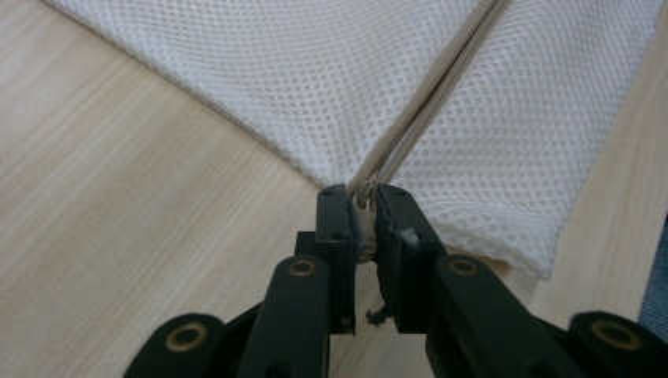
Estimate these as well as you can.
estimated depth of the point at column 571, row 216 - 14cm
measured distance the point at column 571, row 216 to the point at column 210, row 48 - 17cm
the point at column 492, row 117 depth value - 13cm
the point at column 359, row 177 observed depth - 12cm
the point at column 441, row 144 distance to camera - 13cm
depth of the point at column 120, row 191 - 13cm
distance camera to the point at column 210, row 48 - 15cm
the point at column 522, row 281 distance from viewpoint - 12cm
